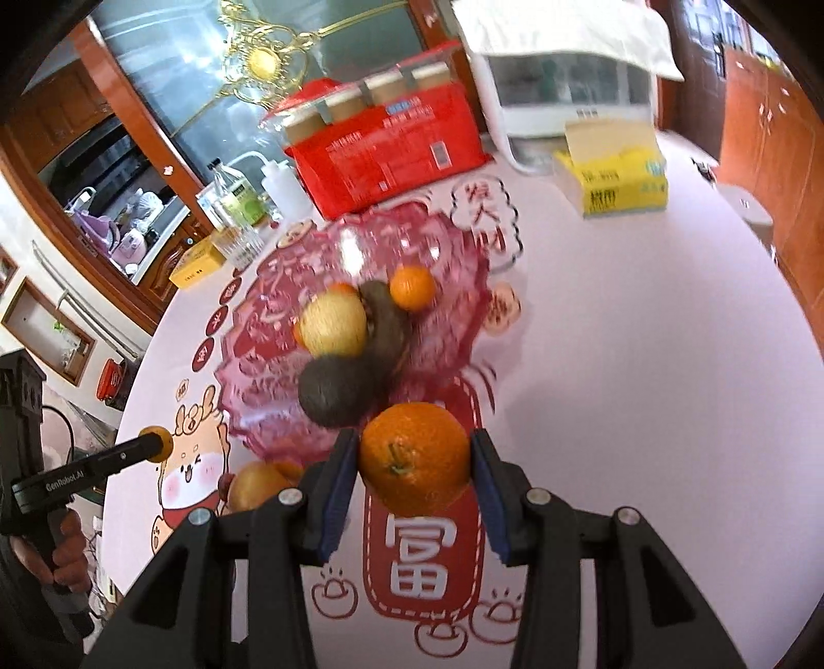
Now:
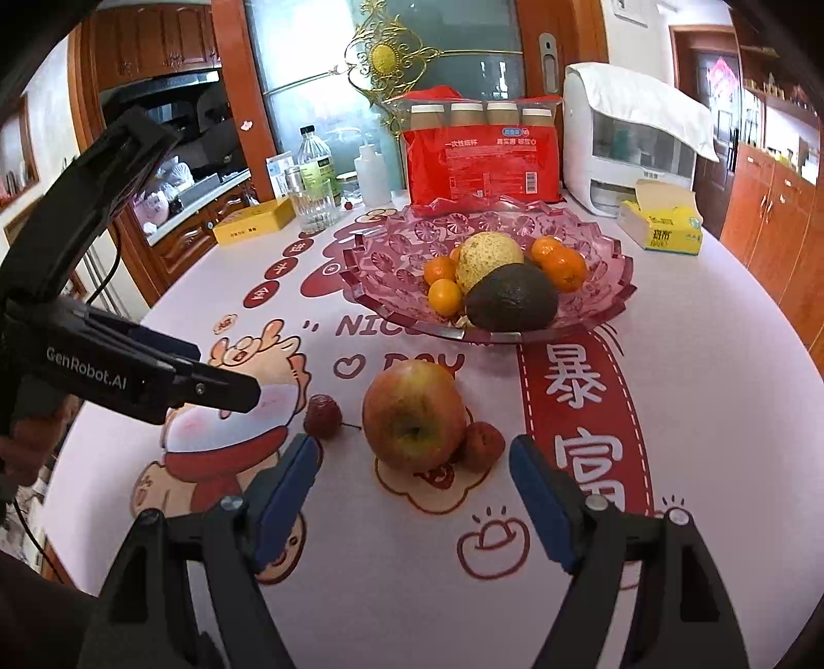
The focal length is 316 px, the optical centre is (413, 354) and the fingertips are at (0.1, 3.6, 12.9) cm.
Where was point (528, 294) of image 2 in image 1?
[334, 393]
